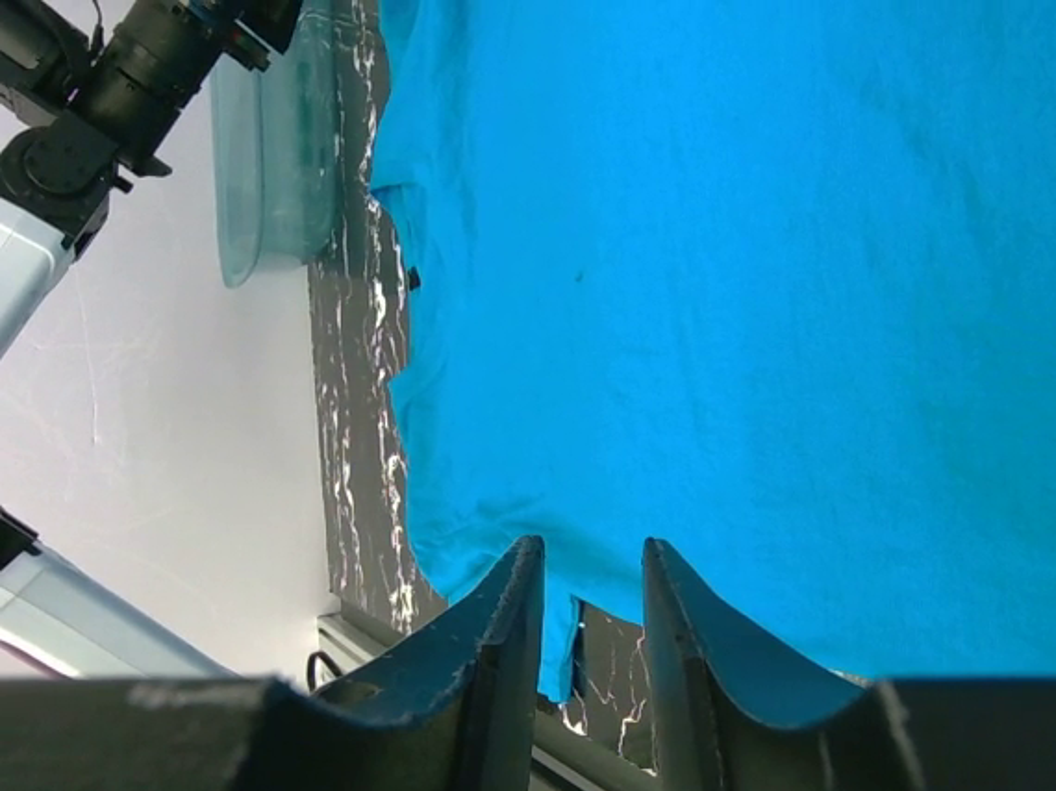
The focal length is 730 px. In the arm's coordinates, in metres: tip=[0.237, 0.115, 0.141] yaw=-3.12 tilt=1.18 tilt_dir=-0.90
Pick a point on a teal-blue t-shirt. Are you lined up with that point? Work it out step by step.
Teal-blue t-shirt: pixel (801, 295)
Spot straight below the gripper: (935, 503)
Offset right in the picture: about -0.049 m
Offset up in the picture: about 0.070 m
Picture right, in the arm's axes = (cos(yaw), sin(yaw)) = (cos(-3.12), sin(-3.12)) = (-1.000, -0.022)
Picture up, in the arm's axes = (-sin(yaw), cos(yaw)) = (0.022, -1.000)
Move = offset right * picture right + offset up * picture up = -0.049 * (-1.000, -0.022) + 0.070 * (0.022, -1.000) = (0.051, -0.069) m
Goal = tip + move = (0.237, 0.115) + (0.051, -0.069) = (0.288, 0.046) m
Length of the move = sqrt(0.051^2 + (-0.069)^2) = 0.086 m
Lined up (within 0.02 m)? 0.086 >= 0.02, so no
